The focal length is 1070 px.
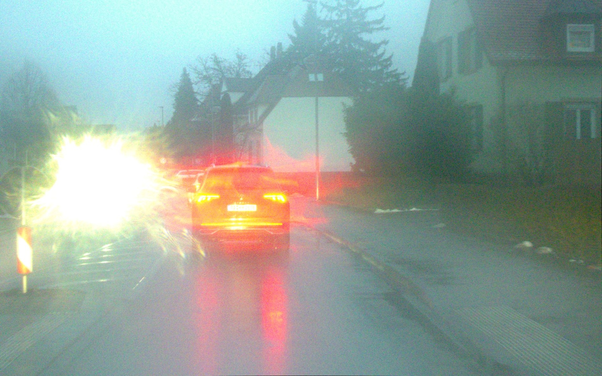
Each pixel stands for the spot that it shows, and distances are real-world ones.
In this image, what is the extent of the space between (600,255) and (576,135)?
20.5m

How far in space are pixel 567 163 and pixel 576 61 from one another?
7.00 metres

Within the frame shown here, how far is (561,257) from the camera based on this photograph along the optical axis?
16.6m

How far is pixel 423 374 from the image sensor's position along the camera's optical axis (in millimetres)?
8361

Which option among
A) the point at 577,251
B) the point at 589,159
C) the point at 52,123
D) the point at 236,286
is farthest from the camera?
the point at 589,159

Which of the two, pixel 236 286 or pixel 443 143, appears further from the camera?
pixel 443 143

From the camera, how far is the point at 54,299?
11.8m

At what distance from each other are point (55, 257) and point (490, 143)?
27.7 metres

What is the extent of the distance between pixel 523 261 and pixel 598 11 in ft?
75.6

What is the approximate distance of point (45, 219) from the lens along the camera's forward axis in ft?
39.0

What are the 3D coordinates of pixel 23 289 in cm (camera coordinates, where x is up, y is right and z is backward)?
(-114, -302, -1174)

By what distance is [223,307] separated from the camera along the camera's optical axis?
61.0 ft

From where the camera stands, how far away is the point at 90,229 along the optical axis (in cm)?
1184

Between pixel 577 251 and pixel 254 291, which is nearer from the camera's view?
pixel 577 251

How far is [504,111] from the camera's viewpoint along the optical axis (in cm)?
3661

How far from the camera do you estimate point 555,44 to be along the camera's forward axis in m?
36.9

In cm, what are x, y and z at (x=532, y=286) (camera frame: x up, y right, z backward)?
(-123, 284, -1306)

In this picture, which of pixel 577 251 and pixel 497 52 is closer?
pixel 577 251

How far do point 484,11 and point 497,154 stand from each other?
16.5 feet

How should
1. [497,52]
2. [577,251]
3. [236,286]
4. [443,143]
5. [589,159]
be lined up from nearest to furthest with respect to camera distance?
1. [577,251]
2. [236,286]
3. [589,159]
4. [443,143]
5. [497,52]

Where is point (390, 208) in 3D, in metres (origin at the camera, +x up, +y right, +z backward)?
(-0.76, 2.91, -34.03)

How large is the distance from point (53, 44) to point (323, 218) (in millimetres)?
8008

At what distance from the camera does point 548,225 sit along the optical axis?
17.6 metres
